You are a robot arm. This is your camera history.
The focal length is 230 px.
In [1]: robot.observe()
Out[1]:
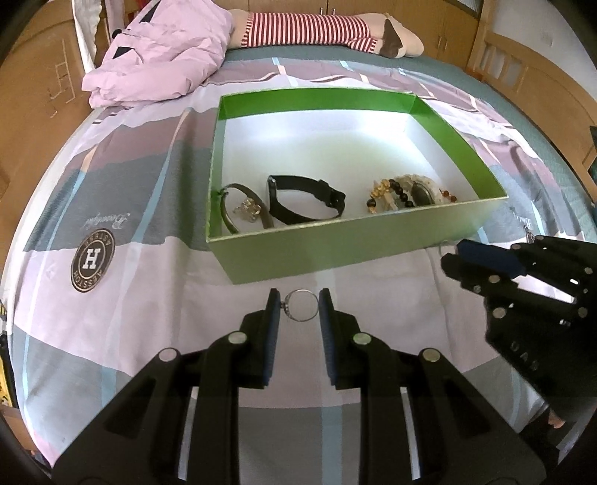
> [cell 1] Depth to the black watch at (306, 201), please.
231 mm.
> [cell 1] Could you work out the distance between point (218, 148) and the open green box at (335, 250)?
135 mm.
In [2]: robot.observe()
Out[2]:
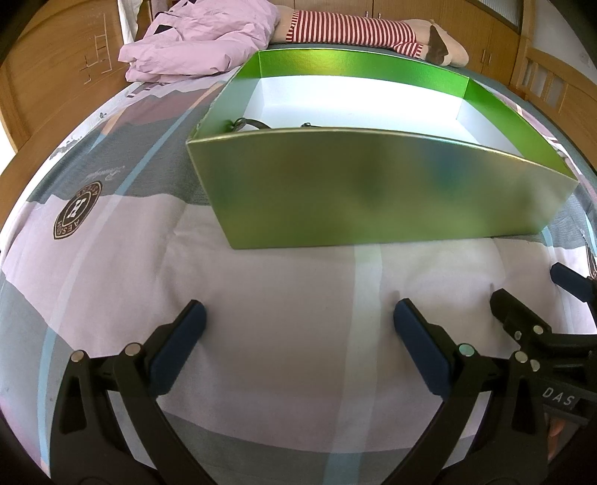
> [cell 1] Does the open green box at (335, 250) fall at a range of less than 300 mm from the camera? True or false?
True.
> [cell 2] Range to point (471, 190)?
90 mm.
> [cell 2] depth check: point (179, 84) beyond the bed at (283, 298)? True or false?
True.
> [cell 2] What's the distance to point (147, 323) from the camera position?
98 mm.
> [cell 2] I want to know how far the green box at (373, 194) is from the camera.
94 mm.
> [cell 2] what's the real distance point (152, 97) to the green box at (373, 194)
461 mm.
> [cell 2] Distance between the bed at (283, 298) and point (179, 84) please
501 mm.
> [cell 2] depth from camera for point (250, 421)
75 mm.
